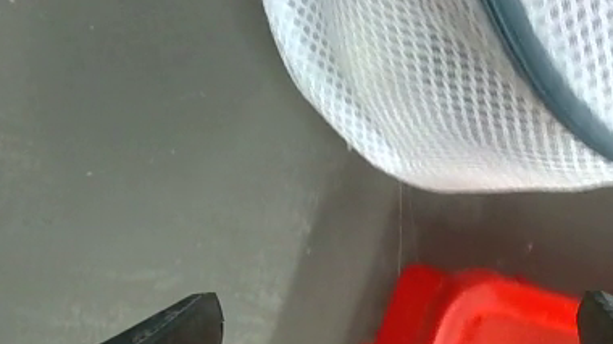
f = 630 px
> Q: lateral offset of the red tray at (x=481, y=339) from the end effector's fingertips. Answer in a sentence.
Lining my fingers up with the red tray at (x=481, y=339) takes a sideways move of 4.5 centimetres to the right.
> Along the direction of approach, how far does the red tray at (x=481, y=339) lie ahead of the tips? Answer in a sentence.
In the gripper's forward direction, the gap from the tips to the red tray at (x=481, y=339) measures 8.6 centimetres.
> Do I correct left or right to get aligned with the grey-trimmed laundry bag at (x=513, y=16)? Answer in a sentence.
The lateral correction needed for the grey-trimmed laundry bag at (x=513, y=16) is to the right.
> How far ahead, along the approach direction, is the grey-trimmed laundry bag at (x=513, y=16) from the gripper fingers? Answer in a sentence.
The approach-axis offset between the TCP and the grey-trimmed laundry bag at (x=513, y=16) is 4.5 centimetres.
